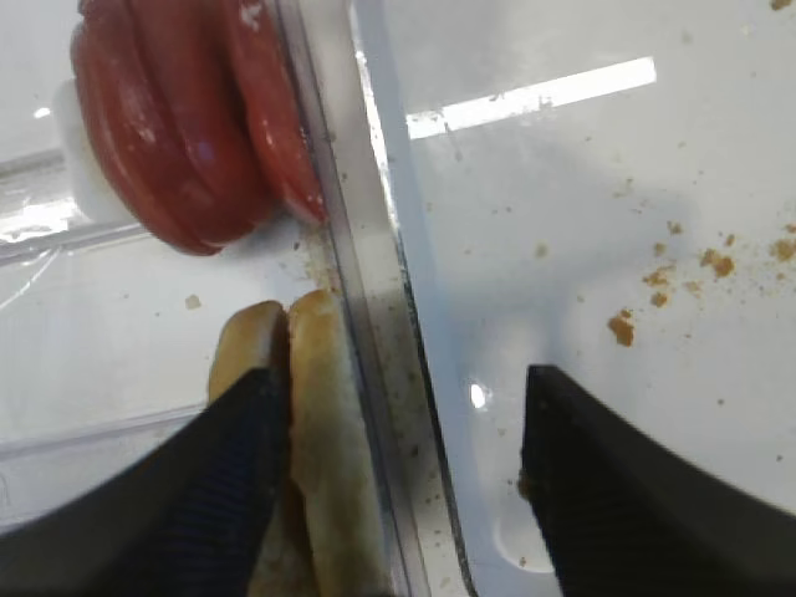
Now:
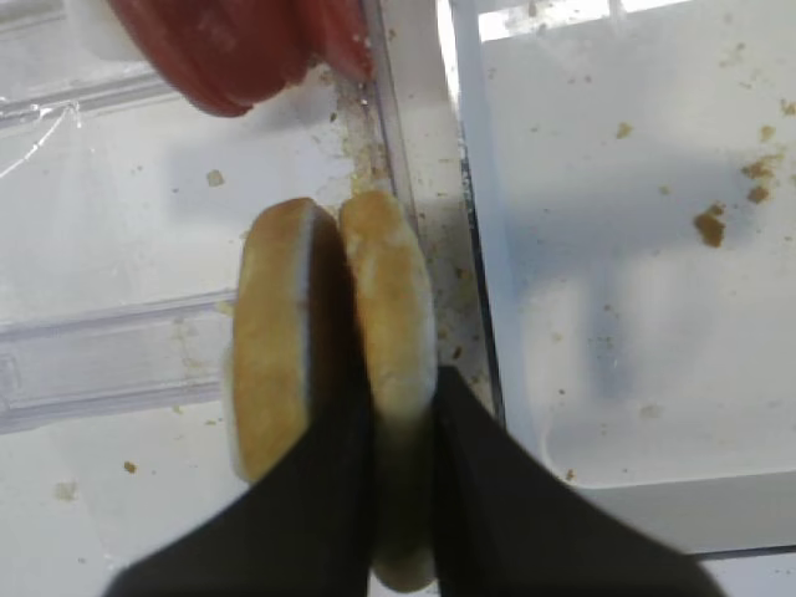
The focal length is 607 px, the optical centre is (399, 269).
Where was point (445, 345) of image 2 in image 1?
[403, 443]
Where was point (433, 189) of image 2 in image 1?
[385, 303]
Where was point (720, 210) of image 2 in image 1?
[628, 314]
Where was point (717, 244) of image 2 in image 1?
[628, 343]
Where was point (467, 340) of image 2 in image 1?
[422, 439]
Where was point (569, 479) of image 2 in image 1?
[522, 565]
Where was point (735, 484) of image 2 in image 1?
hidden
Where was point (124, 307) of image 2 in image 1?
[108, 422]
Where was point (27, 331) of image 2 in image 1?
[17, 449]
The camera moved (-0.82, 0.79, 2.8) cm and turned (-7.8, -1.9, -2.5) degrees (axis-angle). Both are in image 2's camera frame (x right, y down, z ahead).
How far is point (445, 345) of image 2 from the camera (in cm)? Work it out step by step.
In image 1: (403, 443)
Lens distortion: small
With the camera's turn undone = (403, 443) rotated by (7.8, 1.9, 2.5) degrees = (417, 357)
Disparity in x = 417 - 445 = -28 px
Pixels from centre = 417 - 399 = 18 px
Depth = (focal length · move right - pixels from centre · move ahead) / disparity = (607 · (-0.82) - 18 · 2.8) / (-28) = (-497.74 - 50.4) / (-28) = -548.14 / (-28) = 19.6 cm
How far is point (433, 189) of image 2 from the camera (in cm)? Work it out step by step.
In image 1: (385, 303)
Lens distortion: small
With the camera's turn undone = (385, 303) rotated by (7.8, 1.9, 2.5) degrees = (405, 220)
Disparity in y = 220 - 189 = 31 px
Pixels from centre = 220 - 269 = -49 px
Depth = (focal length · move down - pixels from centre · move ahead) / disparity = (607 · 0.79 - (-49) · 2.8) / 31 = (479.53 - (-137.2)) / 31 = 616.73 / 31 = 19.9 cm
